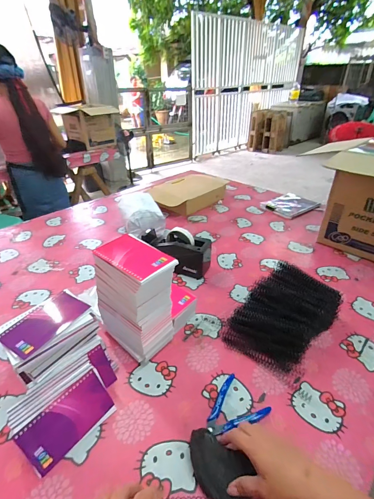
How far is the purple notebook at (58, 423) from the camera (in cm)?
42.3
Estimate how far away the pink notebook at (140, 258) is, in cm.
47.7
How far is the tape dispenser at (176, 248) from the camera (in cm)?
79.1
